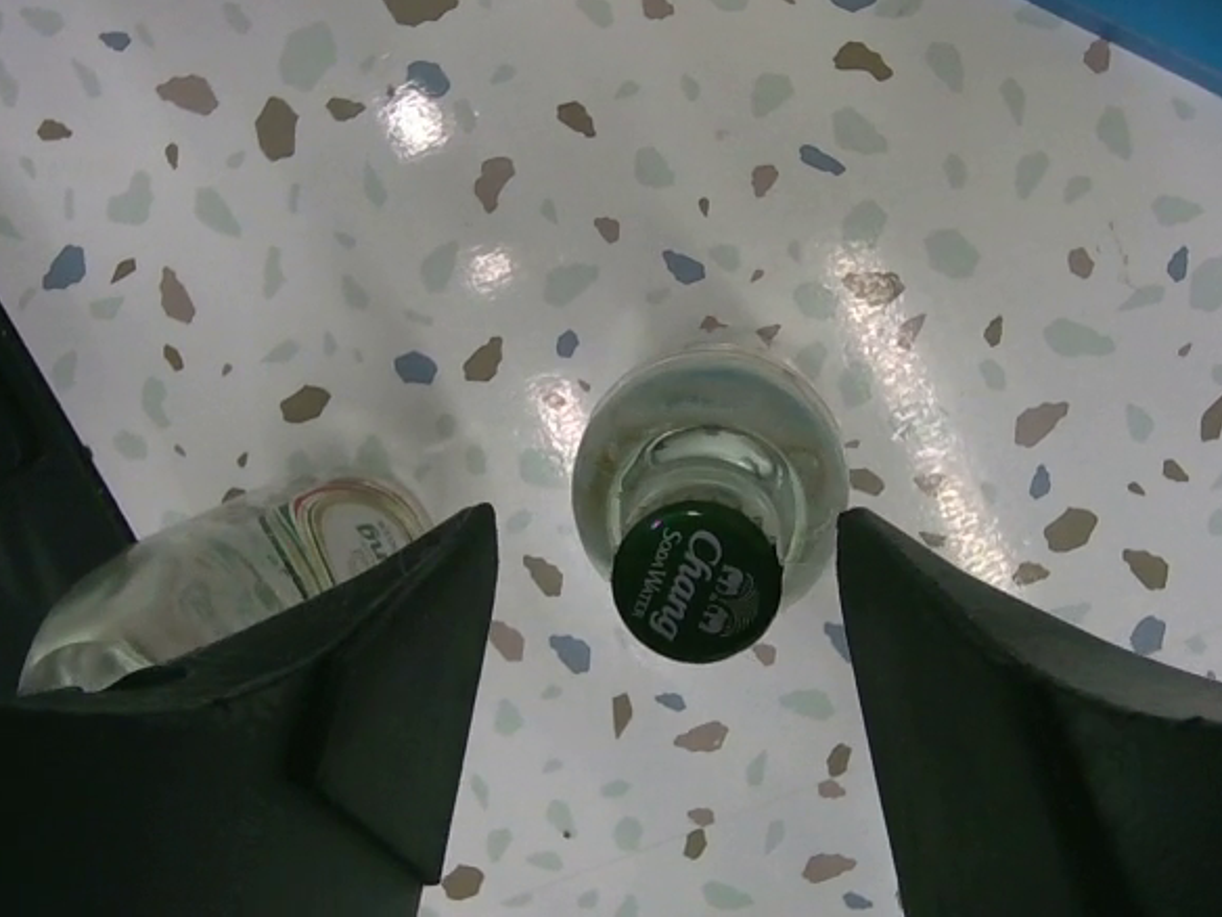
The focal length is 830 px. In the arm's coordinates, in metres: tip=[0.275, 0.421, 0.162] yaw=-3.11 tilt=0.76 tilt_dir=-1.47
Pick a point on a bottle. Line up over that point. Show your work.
Bottle: at (708, 478)
Where the gripper would land: (663, 526)
Gap right in the image ≈ 0.008 m
Gap up in the image ≈ 0.011 m
Image right, in the arm's axes = (cos(yaw), sin(yaw)) = (cos(-3.11), sin(-3.11)) = (-1.000, -0.032)
Image up, in the arm's axes = (-sin(yaw), cos(yaw)) = (0.032, -1.000)
Move = gap right × image right + gap up × image up = 0.008 × (-1.000, -0.032) + 0.011 × (0.032, -1.000) = (-0.008, -0.011) m
Target = tip + move = (0.275, 0.421) + (-0.008, -0.011) = (0.267, 0.410) m
Distance to move = √((-0.008)² + (-0.011)²) = 0.014 m
Lined up before the move (within 0.02 m)? 0.014 < 0.02, so yes
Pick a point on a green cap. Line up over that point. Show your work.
Green cap: at (699, 572)
Where the gripper would land: (663, 526)
Gap right in the image ≈ 0.007 m
Gap up in the image ≈ -0.002 m
Image right, in the arm's axes = (cos(yaw), sin(yaw)) = (cos(-3.11), sin(-3.11)) = (-1.000, -0.032)
Image up, in the arm's axes = (-sin(yaw), cos(yaw)) = (0.032, -1.000)
Move = gap right × image right + gap up × image up = 0.007 × (-1.000, -0.032) + (-0.002) × (0.032, -1.000) = (-0.007, 0.002) m
Target = tip + move = (0.275, 0.421) + (-0.007, 0.002) = (0.268, 0.423) m
Distance to move = √((-0.007)² + 0.002²) = 0.007 m
Lined up before the move (within 0.02 m)? 0.007 < 0.02, so yes
